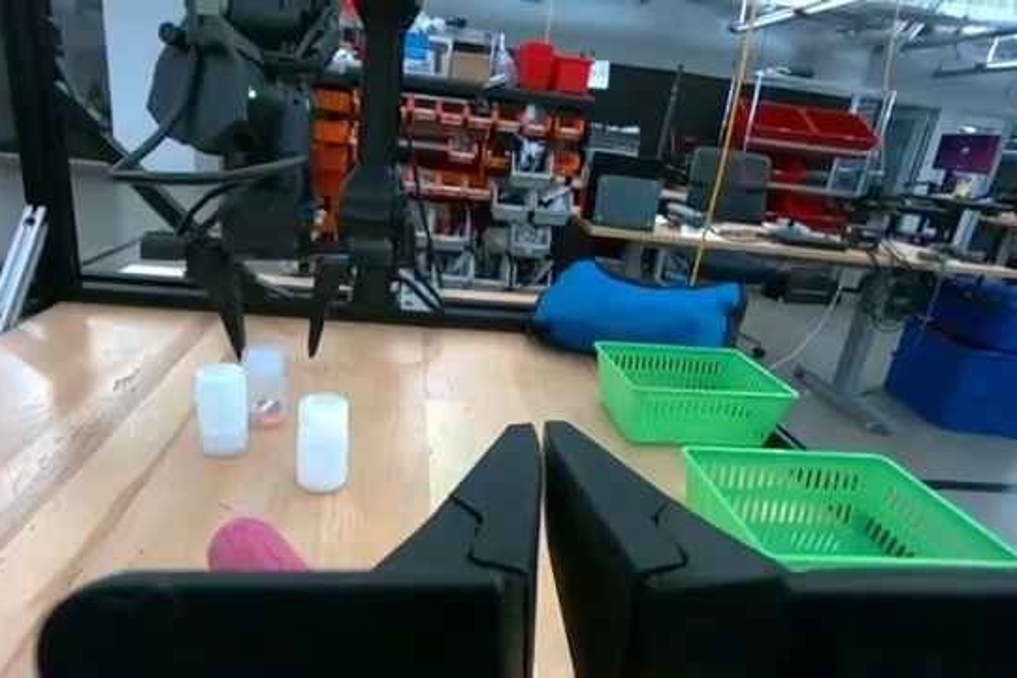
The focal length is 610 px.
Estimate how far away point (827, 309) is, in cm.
371.8
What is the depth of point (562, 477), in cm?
8.5
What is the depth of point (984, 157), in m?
4.470
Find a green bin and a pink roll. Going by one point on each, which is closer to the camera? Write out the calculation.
Green bin: pixel (827, 509), depth ≈ 41.7 cm
Pink roll: pixel (245, 548), depth ≈ 29.4 cm
Comparison: 29.4 < 41.7
Closer: pink roll
